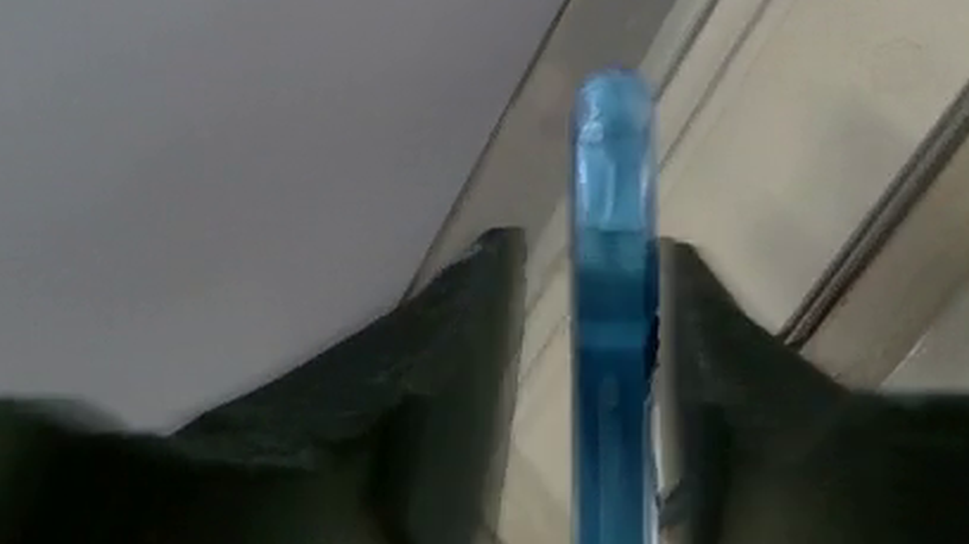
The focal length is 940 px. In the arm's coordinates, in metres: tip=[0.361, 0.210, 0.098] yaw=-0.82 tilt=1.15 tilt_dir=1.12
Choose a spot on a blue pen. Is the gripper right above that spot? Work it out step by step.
Blue pen: pixel (625, 412)
Where the gripper would land: (822, 266)
Offset right in the image ≈ 0.022 m (measured parallel to the ground, though from here the point appears left of the landing spot)
Offset up in the image ≈ -0.020 m
Image right, in the arm's axes = (cos(yaw), sin(yaw)) = (cos(-0.82), sin(-0.82)) = (0.682, -0.731)
Image up, in the arm's axes = (-sin(yaw), cos(yaw)) = (0.731, 0.682)
Move = offset right × image right + offset up × image up = 0.022 × (0.682, -0.731) + (-0.020) × (0.731, 0.682) = (0.000, -0.030) m
Target = tip + move = (0.361, 0.210) + (0.000, -0.030) = (0.361, 0.180) m
Distance to move = √(0.000² + (-0.030)²) = 0.030 m
Lined up (within 0.02 m)? 0.030 ≥ 0.02, so no
